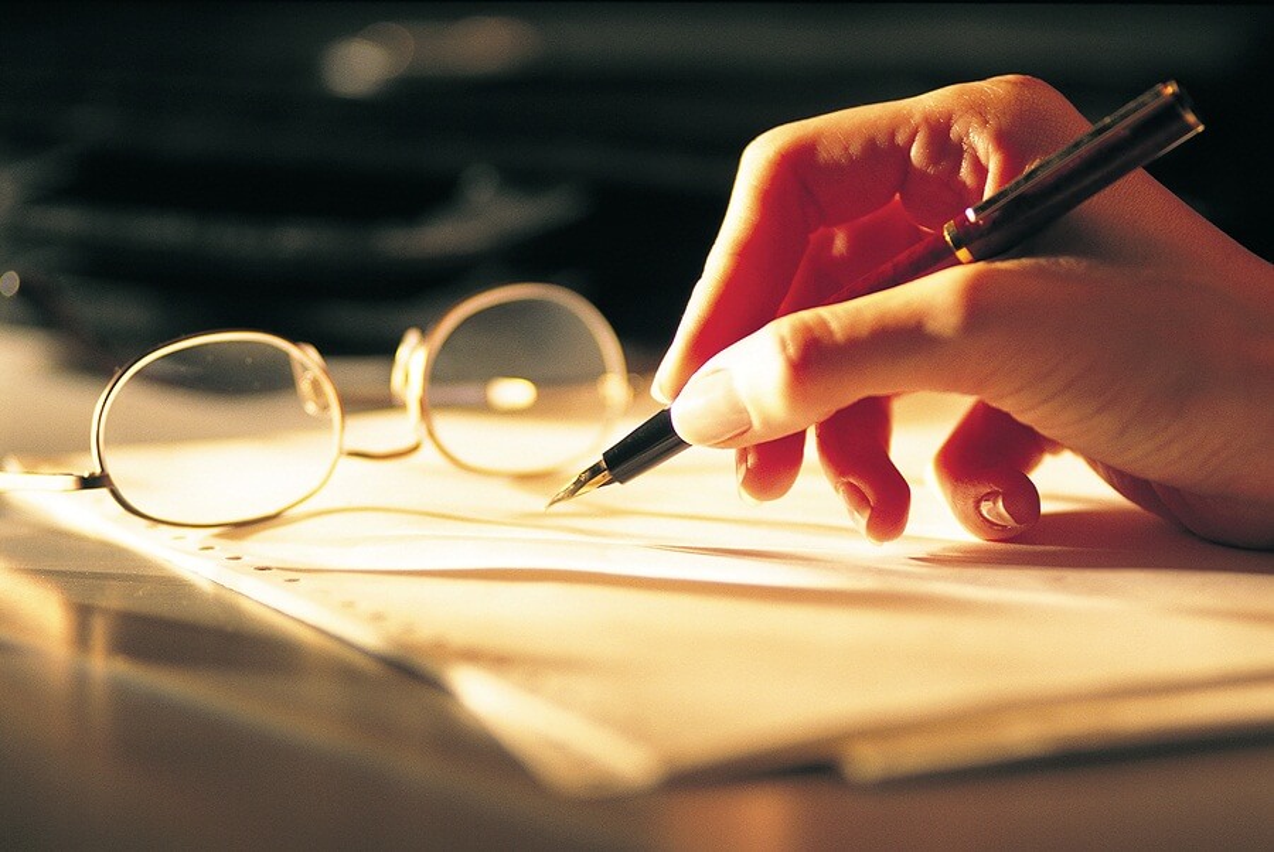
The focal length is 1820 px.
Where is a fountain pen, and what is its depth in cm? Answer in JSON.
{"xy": [967, 239], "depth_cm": 29.2}
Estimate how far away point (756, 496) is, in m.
0.335
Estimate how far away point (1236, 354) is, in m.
0.298
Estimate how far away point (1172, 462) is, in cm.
30.6
